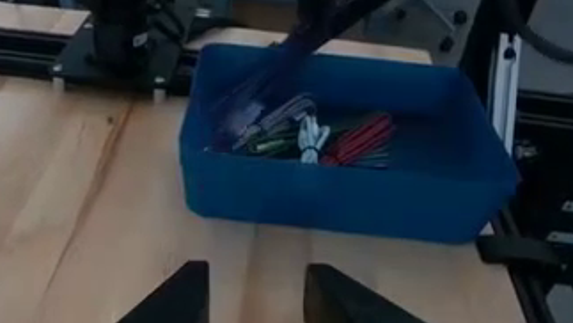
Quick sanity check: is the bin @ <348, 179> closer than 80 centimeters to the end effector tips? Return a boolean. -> true
